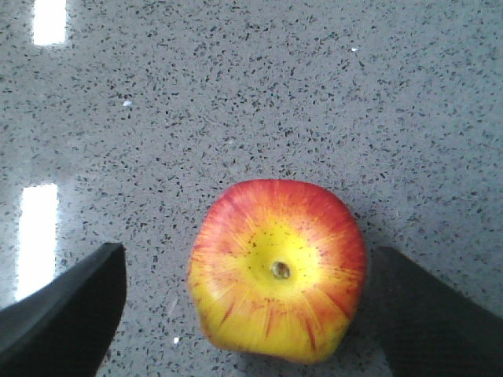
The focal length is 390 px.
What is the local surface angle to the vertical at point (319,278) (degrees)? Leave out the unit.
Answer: 87
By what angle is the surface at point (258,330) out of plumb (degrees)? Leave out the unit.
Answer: 68
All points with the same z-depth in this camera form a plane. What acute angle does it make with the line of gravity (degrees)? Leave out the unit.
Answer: 74
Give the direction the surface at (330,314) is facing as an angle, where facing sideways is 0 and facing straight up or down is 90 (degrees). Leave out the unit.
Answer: 71
